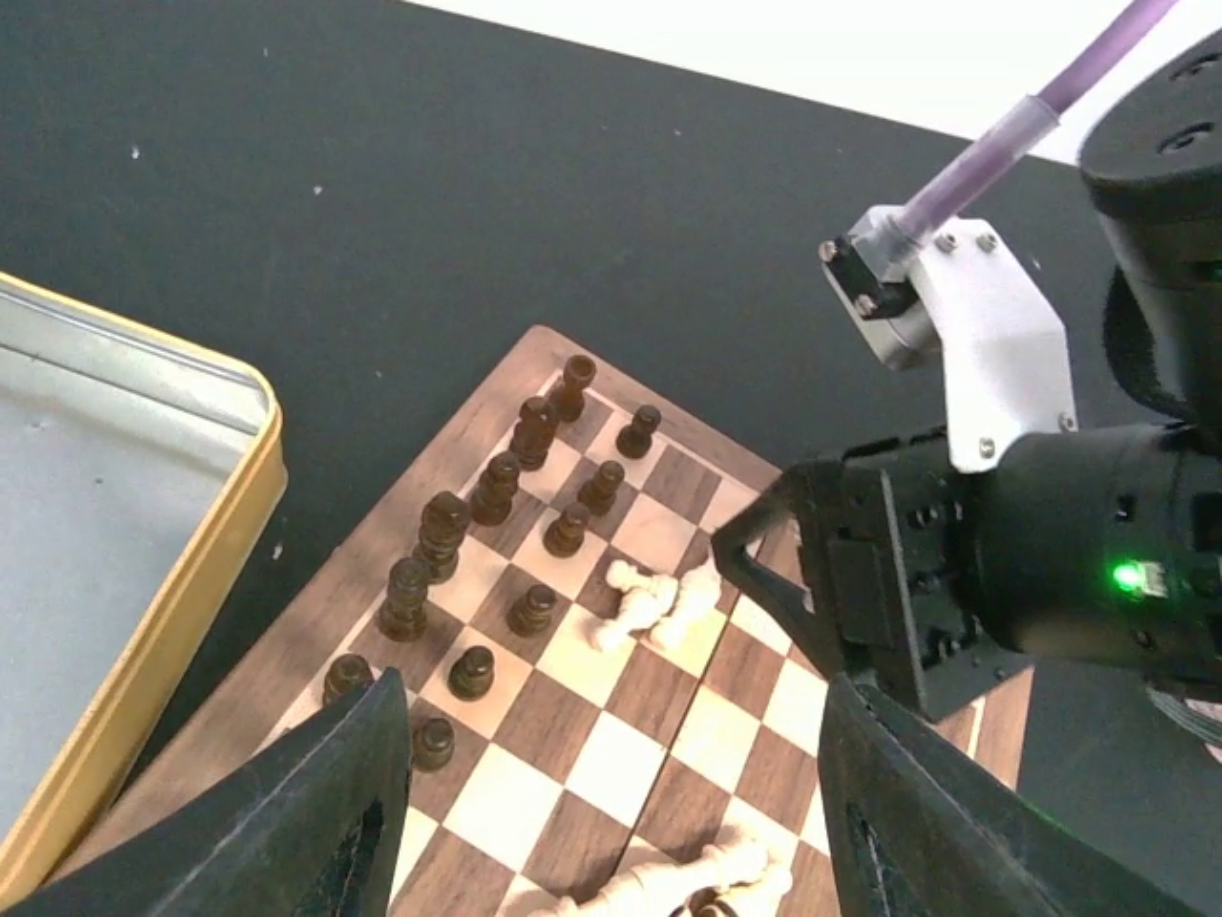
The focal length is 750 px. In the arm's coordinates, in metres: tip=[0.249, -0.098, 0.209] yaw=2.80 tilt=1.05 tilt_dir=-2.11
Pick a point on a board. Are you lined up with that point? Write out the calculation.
Board: pixel (600, 763)
Where the gripper would land if it went straight down: (438, 850)
Gap right in the image ≈ 0.053 m
Gap up in the image ≈ 0.030 m
Image right, in the arm's axes = (cos(yaw), sin(yaw)) = (cos(2.80), sin(2.80)) = (-0.942, 0.335)
Image up, in the arm's axes = (-sin(yaw), cos(yaw)) = (-0.335, -0.942)
Move = gap right × image right + gap up × image up = 0.053 × (-0.942, 0.335) + 0.030 × (-0.335, -0.942) = (-0.060, -0.011) m
Goal = tip + move = (0.249, -0.098) + (-0.060, -0.011) = (0.189, -0.109) m
Length of the move = √((-0.060)² + (-0.011)²) = 0.061 m
Lined up (within 0.02 m)? 0.061 ≥ 0.02, so no
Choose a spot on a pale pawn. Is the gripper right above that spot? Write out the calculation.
Pale pawn: pixel (652, 889)
Where the gripper would land if it went straight down: (438, 850)
Gap right in the image ≈ 0.067 m
Gap up in the image ≈ -0.009 m
Image right, in the arm's axes = (cos(yaw), sin(yaw)) = (cos(2.80), sin(2.80)) = (-0.942, 0.335)
Image up, in the arm's axes = (-sin(yaw), cos(yaw)) = (-0.335, -0.942)
Move = gap right × image right + gap up × image up = 0.067 × (-0.942, 0.335) + (-0.009) × (-0.335, -0.942) = (-0.060, 0.031) m
Goal = tip + move = (0.249, -0.098) + (-0.060, 0.031) = (0.189, -0.067) m
Length of the move = √((-0.060)² + 0.031²) = 0.068 m
Lined up (within 0.02 m)? 0.068 ≥ 0.02, so no
